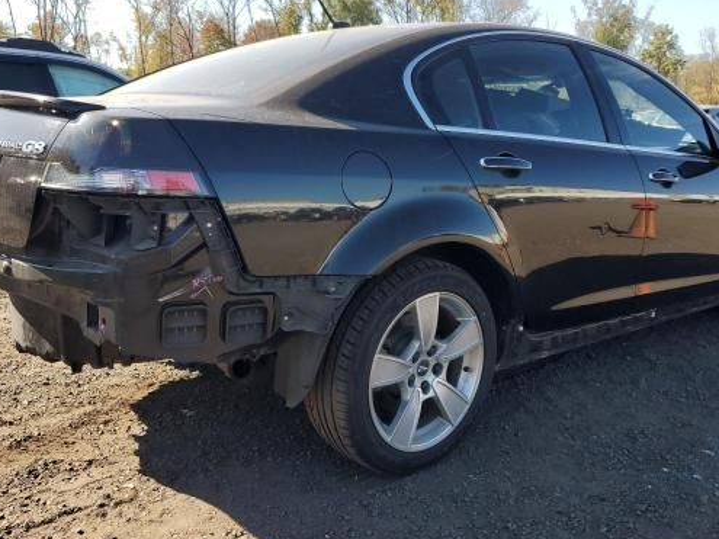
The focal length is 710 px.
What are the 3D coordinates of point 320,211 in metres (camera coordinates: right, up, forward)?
(-0.13, 0.19, 2.31)

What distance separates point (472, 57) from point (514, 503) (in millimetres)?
1802

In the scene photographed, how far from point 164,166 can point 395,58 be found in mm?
1091

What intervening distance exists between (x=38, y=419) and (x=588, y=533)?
7.53 ft

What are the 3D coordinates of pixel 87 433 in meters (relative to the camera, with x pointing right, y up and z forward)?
(-1.13, -0.68, 3.02)

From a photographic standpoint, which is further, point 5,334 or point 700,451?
point 5,334

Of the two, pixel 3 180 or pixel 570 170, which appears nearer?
pixel 3 180

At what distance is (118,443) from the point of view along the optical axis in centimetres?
296

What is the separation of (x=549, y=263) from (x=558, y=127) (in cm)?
65

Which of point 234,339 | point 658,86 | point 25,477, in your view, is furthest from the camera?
point 658,86

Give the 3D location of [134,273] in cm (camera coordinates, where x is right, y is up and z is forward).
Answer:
(-65, -1, 209)

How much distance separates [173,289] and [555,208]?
1.68 meters

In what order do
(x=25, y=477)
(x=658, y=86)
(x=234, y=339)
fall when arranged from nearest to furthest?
(x=234, y=339) < (x=25, y=477) < (x=658, y=86)

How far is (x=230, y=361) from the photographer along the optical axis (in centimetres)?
234

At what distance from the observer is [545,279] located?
3.08m

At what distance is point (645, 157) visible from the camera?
349 cm

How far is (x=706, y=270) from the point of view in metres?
3.97

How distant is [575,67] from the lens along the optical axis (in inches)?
134

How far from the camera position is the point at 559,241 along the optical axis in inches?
121

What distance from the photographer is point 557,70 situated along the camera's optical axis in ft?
10.9

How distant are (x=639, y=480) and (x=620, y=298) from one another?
1017 millimetres

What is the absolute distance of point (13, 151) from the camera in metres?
2.38

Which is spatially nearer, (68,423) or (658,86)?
(68,423)
